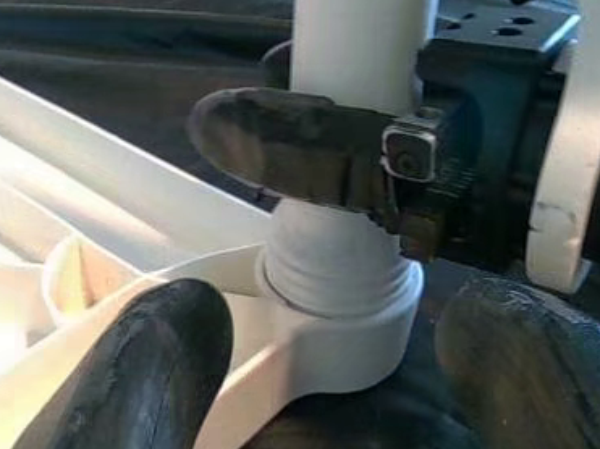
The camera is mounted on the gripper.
camera distance the spot at pixel (306, 92) minus the spot at pixel (552, 377) = 10 cm
sensor-to-spot at pixel (371, 309) distance = 19 cm
far object the spot at pixel (83, 262) vs the spot at pixel (343, 79) = The spot at pixel (83, 262)
nearer to lens (the spot at pixel (429, 234) / the spot at pixel (300, 390)) = The spot at pixel (429, 234)
